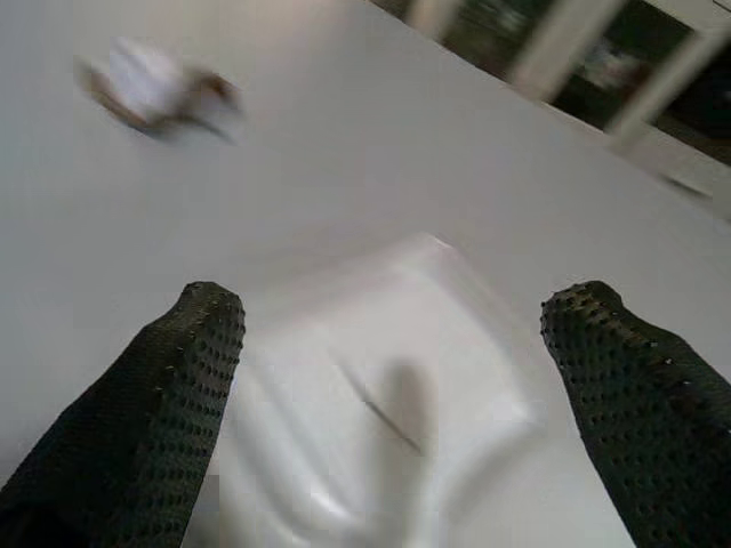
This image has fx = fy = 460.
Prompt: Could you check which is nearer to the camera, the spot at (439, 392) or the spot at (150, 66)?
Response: The spot at (439, 392)

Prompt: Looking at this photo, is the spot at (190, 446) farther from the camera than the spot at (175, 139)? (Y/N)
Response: N

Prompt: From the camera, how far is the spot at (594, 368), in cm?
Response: 8.3 centimeters

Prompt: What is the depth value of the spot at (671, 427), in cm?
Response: 6.4 centimeters

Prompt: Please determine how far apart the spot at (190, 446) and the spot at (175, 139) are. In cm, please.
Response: 21.4 centimeters

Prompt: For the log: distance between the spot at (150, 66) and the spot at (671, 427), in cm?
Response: 31.2 centimeters

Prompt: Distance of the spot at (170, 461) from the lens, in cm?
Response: 6.5 centimeters

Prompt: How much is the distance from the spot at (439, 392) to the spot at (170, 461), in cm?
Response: 15.2 centimeters

